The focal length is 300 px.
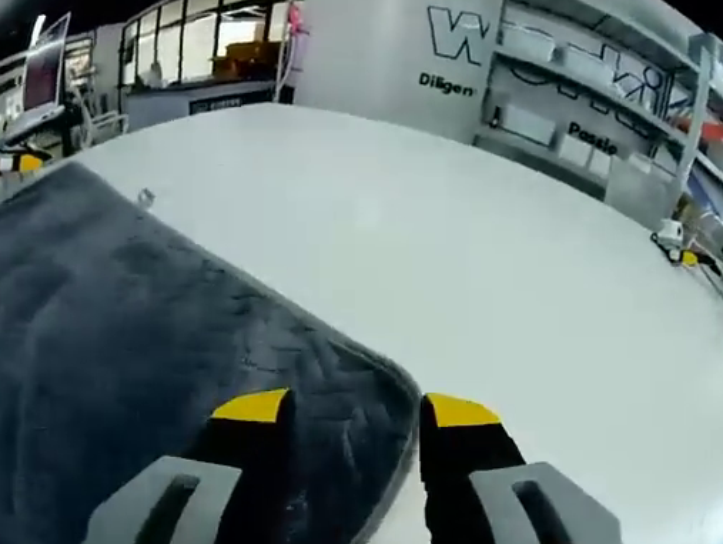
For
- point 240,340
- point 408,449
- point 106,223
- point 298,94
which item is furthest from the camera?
point 298,94

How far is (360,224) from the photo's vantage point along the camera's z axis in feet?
1.038

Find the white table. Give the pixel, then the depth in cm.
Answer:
(475, 257), 29.9 cm

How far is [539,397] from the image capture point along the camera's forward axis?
170mm

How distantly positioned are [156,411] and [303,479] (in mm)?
84

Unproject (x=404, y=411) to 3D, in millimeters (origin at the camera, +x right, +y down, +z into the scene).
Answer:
(23, 75, 149)

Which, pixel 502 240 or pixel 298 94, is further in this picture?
pixel 298 94

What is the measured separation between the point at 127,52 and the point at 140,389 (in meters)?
4.131

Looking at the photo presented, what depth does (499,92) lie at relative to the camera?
1.876 metres

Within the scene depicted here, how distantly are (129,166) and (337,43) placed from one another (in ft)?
7.871

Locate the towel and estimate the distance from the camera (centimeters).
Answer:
(117, 330), 15.0 centimeters

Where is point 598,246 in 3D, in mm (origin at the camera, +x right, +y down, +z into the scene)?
(402, -37, 395)

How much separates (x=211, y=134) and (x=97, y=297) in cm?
52.6

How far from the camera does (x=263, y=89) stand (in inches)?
87.64

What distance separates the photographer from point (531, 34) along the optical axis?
130.1 cm

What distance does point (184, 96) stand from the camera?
165.6 cm

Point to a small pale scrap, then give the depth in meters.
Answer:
(143, 196), 0.299 meters

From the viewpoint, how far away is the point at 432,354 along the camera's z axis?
0.194 meters

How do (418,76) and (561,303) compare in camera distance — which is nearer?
(561,303)

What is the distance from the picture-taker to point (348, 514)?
0.098 meters
